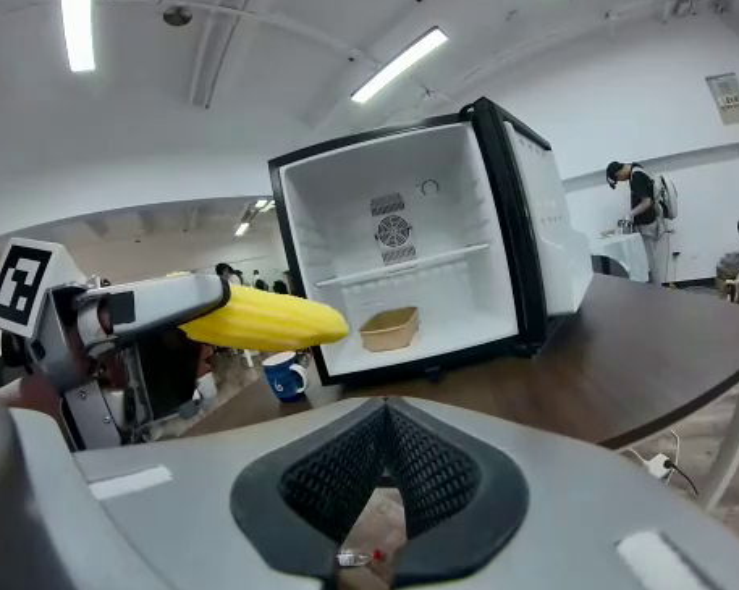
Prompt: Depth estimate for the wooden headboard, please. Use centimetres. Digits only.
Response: Not in frame.

